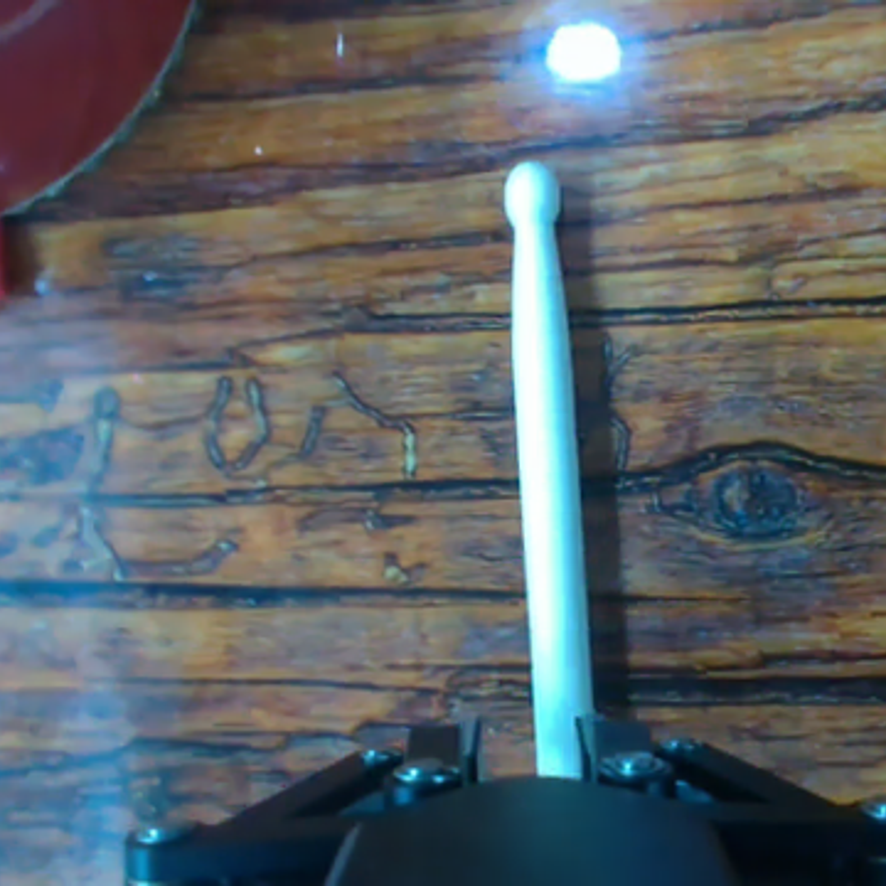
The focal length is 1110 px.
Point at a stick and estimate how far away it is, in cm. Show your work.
Position in the image: (542, 444)
Opposite edges: (517, 472), (578, 468)
Apparent span = sqrt((578 - 517)**2 + (472 - 468)**2) = 61 px
Real span ~ 1.5 cm
Depth = focal length * real span / apparent span = 1110 * 1.5 / 61 = 27.3 cm
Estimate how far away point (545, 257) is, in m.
0.281
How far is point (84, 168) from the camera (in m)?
0.307
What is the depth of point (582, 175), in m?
0.293
